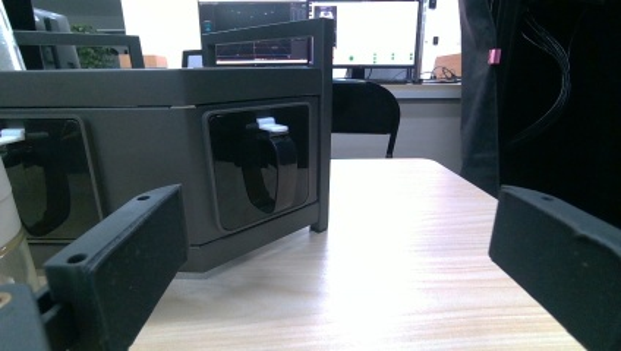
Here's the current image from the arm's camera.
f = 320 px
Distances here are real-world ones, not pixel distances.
How far would I have to move to get from the point at (453,224) to the point at (255,294) in a straight line?
6.4 inches
does the point at (378,227) sit closer to the lens than the point at (406,78) does
yep
Find the depth of the point at (267,174).
6.8 inches
Work out whether the point at (158,60) or the point at (24,180) is the more distant one.
the point at (158,60)
What's farther from the viewpoint: the point at (453,224) or the point at (255,294)?
the point at (453,224)
